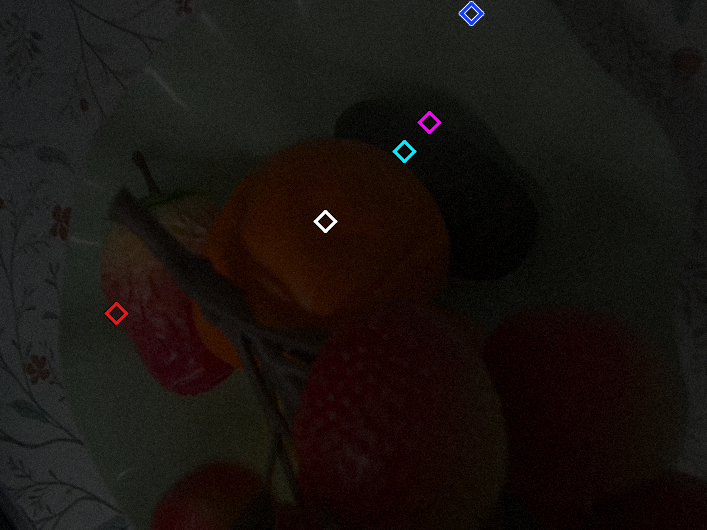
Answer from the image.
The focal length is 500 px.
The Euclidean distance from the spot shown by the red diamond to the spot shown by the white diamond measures 10.6 cm.
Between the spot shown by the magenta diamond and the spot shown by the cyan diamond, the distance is 1.5 cm.
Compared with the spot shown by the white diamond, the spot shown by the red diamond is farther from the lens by 6.1 cm.
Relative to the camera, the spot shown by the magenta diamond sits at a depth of 17.8 cm.
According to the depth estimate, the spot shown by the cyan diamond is 17.4 cm from the camera.
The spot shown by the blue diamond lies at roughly 16.3 cm from the camera.
